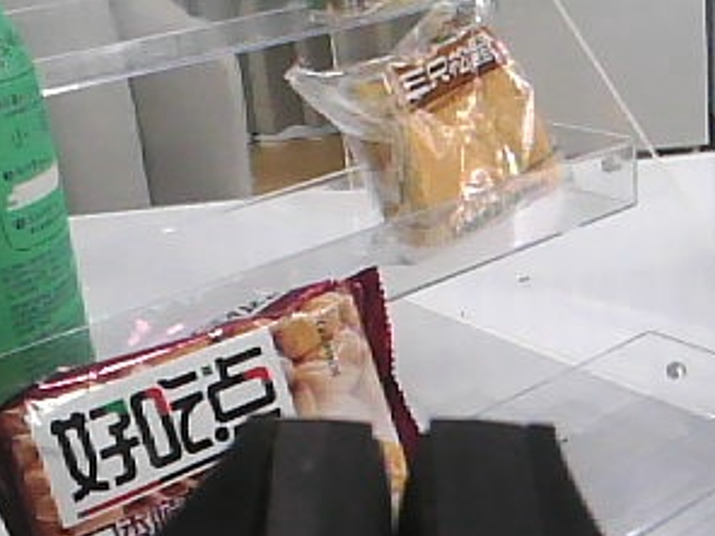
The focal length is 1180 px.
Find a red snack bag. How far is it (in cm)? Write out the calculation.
Position in the image: (90, 457)
Edge pixels: (0, 516), (392, 377)
Size in the image = √((392 - 0)² + (516 - 377)²) = 416 px
Real size ≈ 13.1 cm
Depth = focal length · real size / size in the image = 1180 · 13.1 / 416 = 37.2 cm
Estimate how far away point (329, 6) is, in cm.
50.4
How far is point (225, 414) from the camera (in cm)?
36.5
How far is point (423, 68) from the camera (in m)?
0.479
